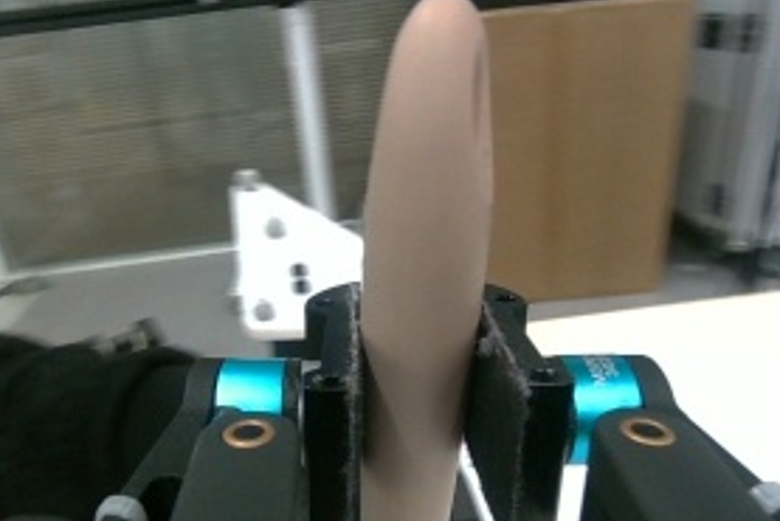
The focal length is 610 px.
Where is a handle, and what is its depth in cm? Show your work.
Location: (426, 257)
Edge pixels: (361, 315), (475, 328)
Span in pixels = √((475 − 361)² + (328 − 315)²) = 115 px
Actual span ≈ 1.7 cm
Distance = focal length × actual span ÷ span in pixels = 610 × 1.7 ÷ 115 = 9.0 cm
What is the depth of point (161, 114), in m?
2.479
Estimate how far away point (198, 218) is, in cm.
269.0
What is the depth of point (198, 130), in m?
2.517
